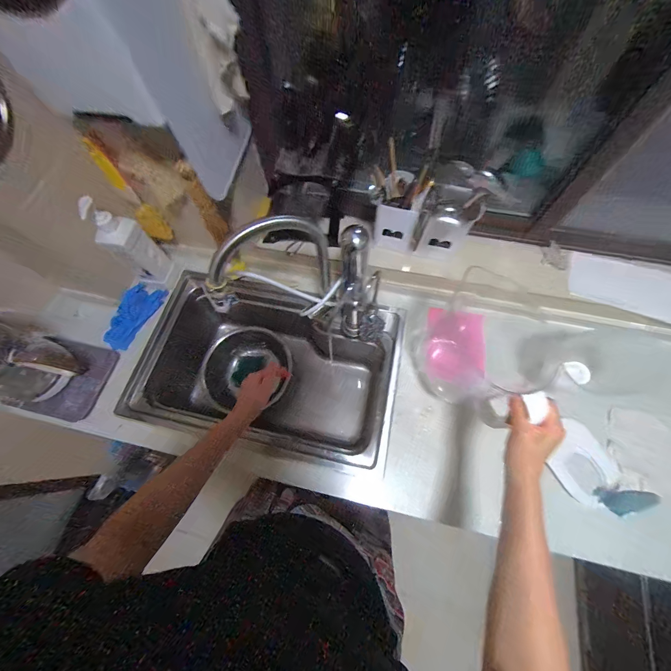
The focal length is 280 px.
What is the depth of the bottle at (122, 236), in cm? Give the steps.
Edge pixels: (78, 201), (175, 278)
Actual span ≈ 30.9 cm
Span in the image = sqrt((175 - 78)^2 + (278 - 201)^2) = 124 px
Distance = focal length * actual span / span in the image = 280 * 30.9 / 124 = 69.8 cm
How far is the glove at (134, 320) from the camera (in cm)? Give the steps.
Edge pixels: (158, 288), (110, 348)
Actual span ≈ 21.1 cm
Span in the image = sqrt((158 - 110)^2 + (348 - 288)^2) = 77 px
Distance = focal length * actual span / span in the image = 280 * 21.1 / 77 = 76.7 cm
